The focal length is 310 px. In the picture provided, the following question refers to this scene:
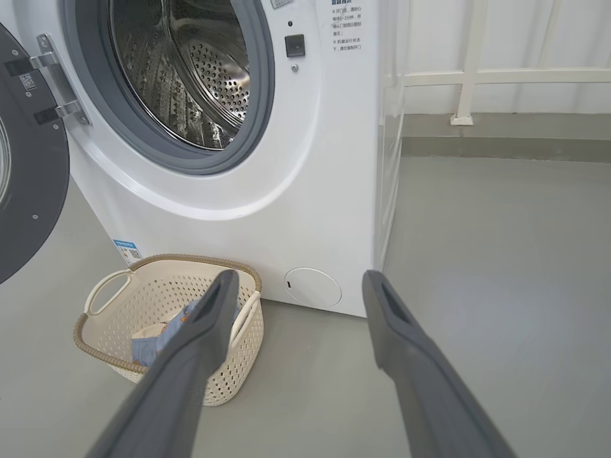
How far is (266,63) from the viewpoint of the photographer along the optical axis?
0.36m

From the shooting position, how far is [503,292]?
59.9 cm

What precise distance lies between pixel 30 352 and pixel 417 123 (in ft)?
4.08

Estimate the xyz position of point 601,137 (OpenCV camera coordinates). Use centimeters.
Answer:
(85.0, -26.5, 92.0)

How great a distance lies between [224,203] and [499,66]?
97.8cm

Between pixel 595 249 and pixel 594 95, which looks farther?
pixel 594 95

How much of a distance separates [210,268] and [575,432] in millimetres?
577

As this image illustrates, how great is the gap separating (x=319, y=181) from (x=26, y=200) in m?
0.43

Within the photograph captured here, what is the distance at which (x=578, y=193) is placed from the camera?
826 millimetres

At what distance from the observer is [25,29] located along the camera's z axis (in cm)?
41.3

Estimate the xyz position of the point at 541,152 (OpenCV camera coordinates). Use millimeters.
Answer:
(713, -230, 977)

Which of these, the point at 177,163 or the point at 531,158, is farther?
the point at 531,158

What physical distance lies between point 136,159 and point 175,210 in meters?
0.11

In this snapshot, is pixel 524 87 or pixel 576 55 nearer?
pixel 576 55

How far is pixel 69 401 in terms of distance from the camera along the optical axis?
1.690 feet

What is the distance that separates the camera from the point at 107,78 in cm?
46.6

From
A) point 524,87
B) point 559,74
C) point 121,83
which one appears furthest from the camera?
point 524,87

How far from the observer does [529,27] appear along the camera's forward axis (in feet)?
2.96

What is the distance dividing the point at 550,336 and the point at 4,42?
0.91 m

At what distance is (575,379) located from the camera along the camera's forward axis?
0.46 metres

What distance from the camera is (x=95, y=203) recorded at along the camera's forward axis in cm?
60.0

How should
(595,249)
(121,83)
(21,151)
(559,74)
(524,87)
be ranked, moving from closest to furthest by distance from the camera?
(21,151) → (121,83) → (595,249) → (559,74) → (524,87)

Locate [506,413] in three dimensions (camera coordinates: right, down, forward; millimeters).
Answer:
(271, 250, 434)
